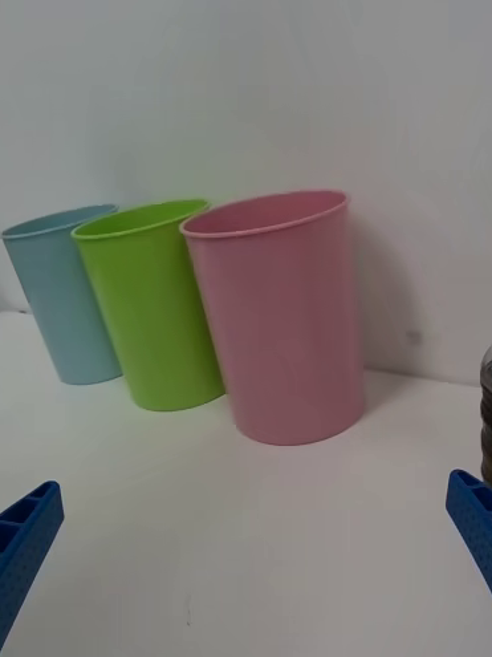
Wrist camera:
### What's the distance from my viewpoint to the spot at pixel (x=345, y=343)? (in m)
Estimated at 0.493 metres.

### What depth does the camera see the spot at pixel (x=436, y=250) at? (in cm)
52.4 centimetres or so.

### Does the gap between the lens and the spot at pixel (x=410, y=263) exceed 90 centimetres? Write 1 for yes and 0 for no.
0

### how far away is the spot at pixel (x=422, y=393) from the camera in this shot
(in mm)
Around 559 millimetres.

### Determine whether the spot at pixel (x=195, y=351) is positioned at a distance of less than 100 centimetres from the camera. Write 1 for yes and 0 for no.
1

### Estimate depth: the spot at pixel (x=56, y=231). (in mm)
655 millimetres.

